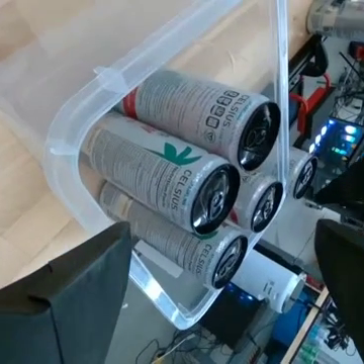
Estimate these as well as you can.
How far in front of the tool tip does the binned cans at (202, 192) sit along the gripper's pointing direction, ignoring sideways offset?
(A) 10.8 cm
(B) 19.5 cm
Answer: (A) 10.8 cm
